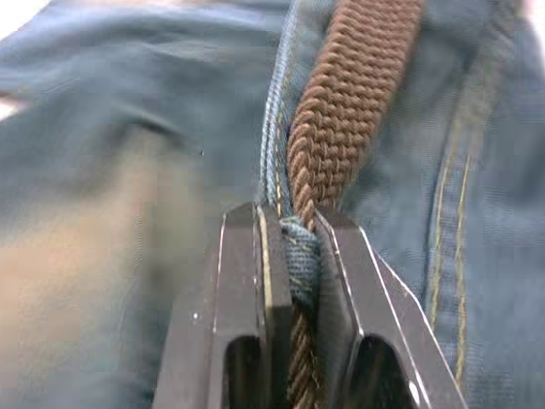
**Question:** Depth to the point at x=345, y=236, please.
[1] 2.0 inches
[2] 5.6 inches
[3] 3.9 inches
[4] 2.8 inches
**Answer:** 4

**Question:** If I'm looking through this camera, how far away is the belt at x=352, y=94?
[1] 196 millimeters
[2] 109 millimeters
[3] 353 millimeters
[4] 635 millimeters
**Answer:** 2

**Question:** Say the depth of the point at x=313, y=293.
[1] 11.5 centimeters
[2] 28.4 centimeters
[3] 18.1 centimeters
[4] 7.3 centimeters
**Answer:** 4

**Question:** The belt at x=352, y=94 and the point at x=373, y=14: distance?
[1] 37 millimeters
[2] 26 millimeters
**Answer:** 1

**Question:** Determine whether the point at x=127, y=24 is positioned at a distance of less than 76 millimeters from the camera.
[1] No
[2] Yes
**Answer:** 1

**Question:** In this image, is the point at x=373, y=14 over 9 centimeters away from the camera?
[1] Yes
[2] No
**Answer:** 1

